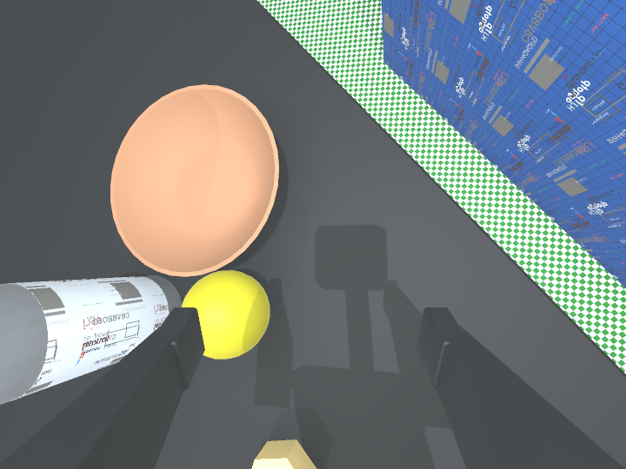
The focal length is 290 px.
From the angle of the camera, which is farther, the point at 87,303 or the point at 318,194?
the point at 318,194

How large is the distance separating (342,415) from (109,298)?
6.64 inches

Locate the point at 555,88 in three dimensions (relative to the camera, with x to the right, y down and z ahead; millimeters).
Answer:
(417, -252, 504)

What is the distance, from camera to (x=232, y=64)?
0.807ft

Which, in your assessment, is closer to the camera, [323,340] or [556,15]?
[323,340]

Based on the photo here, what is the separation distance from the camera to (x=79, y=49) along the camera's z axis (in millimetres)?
295

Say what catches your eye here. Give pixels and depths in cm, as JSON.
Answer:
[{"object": "bottle", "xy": [75, 327], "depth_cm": 15.7}, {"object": "ball", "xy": [229, 313], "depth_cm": 16.9}, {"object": "bowl", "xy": [194, 181], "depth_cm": 24.0}]

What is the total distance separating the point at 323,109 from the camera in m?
0.22

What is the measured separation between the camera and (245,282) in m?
0.18

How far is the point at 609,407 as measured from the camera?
161 mm

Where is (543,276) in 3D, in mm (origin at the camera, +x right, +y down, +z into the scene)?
(624, 114, 792)

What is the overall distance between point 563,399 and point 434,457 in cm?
8.2

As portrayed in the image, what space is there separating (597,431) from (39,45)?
565mm

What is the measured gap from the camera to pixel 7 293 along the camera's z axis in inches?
5.55

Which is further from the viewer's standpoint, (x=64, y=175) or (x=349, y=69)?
(x=349, y=69)

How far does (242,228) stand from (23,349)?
5.10 inches

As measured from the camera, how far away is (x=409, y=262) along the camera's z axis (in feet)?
0.64

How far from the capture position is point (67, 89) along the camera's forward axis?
294mm
